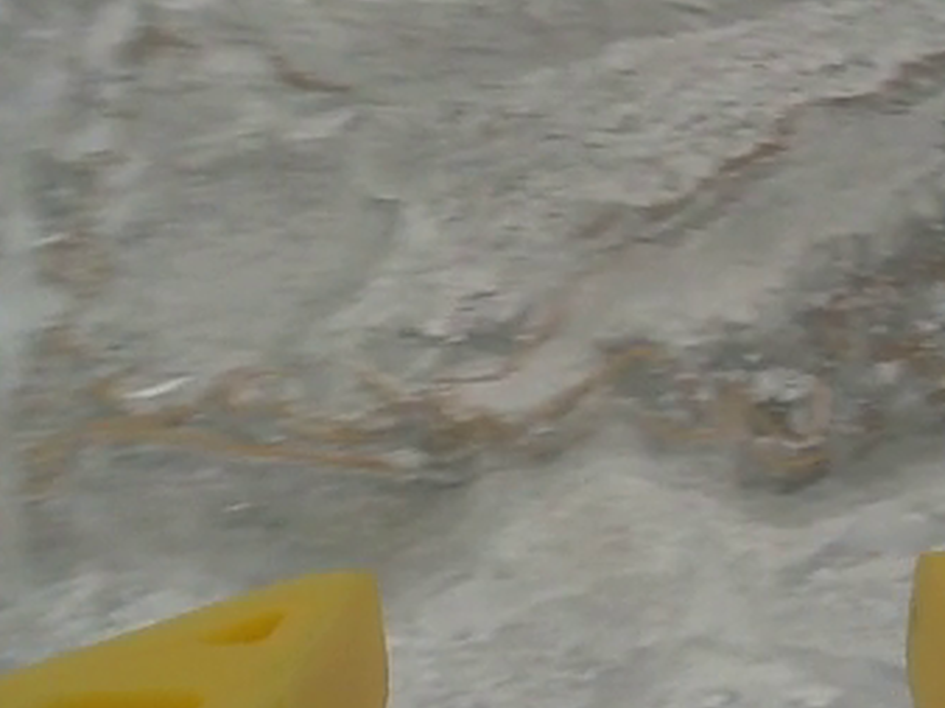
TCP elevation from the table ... 11.8 cm
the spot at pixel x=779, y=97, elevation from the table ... 0.0 cm
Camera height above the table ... 21.5 cm
